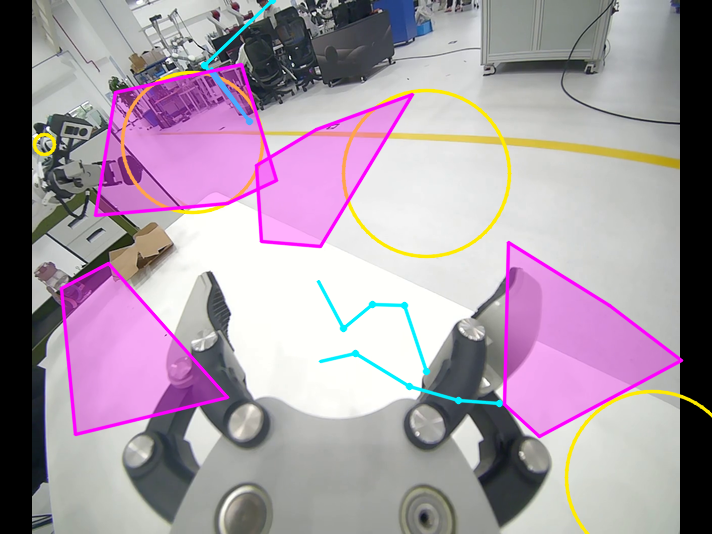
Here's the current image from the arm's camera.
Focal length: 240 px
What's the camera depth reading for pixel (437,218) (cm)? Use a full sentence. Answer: Relative to the camera, pixel (437,218) sits at a depth of 125.1 cm.
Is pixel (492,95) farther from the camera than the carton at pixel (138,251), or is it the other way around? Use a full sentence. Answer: Of the pair pixel (492,95) and the carton at pixel (138,251), the one farther out is pixel (492,95).
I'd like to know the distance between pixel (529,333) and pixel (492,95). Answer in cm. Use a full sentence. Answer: The estimated distance from pixel (492,95) to pixel (529,333) is 267.5 cm.
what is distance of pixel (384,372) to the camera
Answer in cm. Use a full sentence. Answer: In camera coordinates, pixel (384,372) has a depth of 27.2 cm.
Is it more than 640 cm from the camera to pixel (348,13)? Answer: no
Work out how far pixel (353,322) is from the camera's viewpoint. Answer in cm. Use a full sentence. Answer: The range from the camera to pixel (353,322) is 32.4 cm.
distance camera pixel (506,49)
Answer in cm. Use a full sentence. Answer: Relative to the camera, pixel (506,49) sits at a depth of 208.6 cm.
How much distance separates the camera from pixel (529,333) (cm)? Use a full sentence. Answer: Relative to the camera, pixel (529,333) sits at a depth of 7.4 cm.
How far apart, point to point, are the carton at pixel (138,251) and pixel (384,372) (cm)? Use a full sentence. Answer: The actual distance between the carton at pixel (138,251) and pixel (384,372) is close to 64.7 cm.
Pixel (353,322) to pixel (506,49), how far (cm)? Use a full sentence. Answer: The real-world distance between pixel (353,322) and pixel (506,49) is approximately 304.8 cm.
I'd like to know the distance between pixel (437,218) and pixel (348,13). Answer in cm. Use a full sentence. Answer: Between pixel (437,218) and pixel (348,13), the distance is 305.4 cm.
